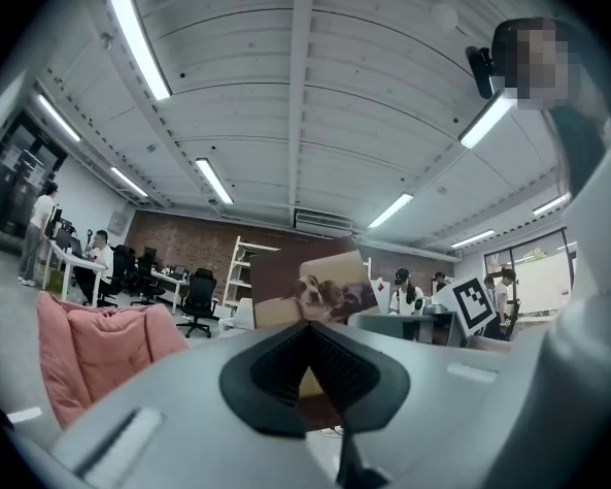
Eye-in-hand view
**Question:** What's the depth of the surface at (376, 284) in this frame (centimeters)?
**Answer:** 339 centimeters

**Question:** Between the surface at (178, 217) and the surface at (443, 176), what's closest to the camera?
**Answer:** the surface at (443, 176)

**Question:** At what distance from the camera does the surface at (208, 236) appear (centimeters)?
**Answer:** 399 centimeters

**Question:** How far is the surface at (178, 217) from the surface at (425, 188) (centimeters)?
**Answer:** 619 centimeters

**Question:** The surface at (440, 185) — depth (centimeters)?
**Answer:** 202 centimeters

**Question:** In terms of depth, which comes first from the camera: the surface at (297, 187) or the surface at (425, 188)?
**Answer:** the surface at (425, 188)

